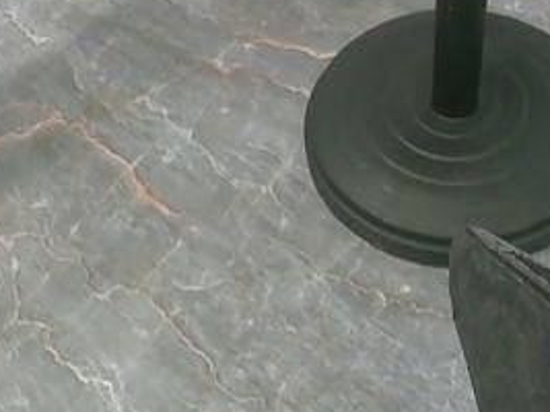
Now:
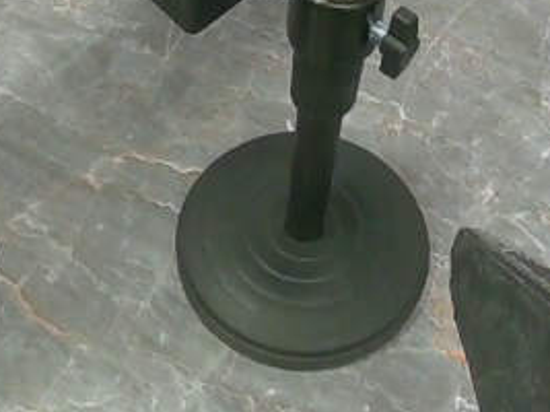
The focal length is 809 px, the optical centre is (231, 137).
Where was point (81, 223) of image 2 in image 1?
[204, 106]
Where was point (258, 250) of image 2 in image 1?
[398, 127]
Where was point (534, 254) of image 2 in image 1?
out of view
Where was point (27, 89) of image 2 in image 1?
out of view
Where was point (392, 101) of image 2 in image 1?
out of view
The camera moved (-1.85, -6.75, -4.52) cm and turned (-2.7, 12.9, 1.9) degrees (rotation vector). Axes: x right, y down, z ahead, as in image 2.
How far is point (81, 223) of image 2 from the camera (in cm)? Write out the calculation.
Same point in image 1: (204, 106)
Lens distortion: small
Corrected for the turn = (204, 106) rotated by (2.7, -12.9, -1.9) degrees = (15, 70)
Parallax in y = 70 − 223 = -153 px
Pixels from centre = 70 − 137 = -67 px
Depth = (focal length × move down − pixels from centre × move ahead) ÷ parallax = (809 × (-6.75) − (-67) × (-4.52)) ÷ (-153) = (-5460.75 − 302.84) ÷ (-153) = -5763.59 ÷ (-153) = 37.7 cm
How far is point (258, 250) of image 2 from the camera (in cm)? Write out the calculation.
Same point in image 1: (398, 127)
Lens distortion: small
Corrected for the turn = (398, 127) rotated by (2.7, -12.9, -1.9) degrees = (213, 87)
Parallax in y = 87 − 250 = -163 px
Pixels from centre = 87 − 137 = -50 px
Depth = (focal length × move down − pixels from centre × move ahead) ÷ parallax = (809 × (-6.75) − (-50) × (-4.52)) ÷ (-163) = (-5460.75 − 226) ÷ (-163) = -5686.75 ÷ (-163) = 34.9 cm
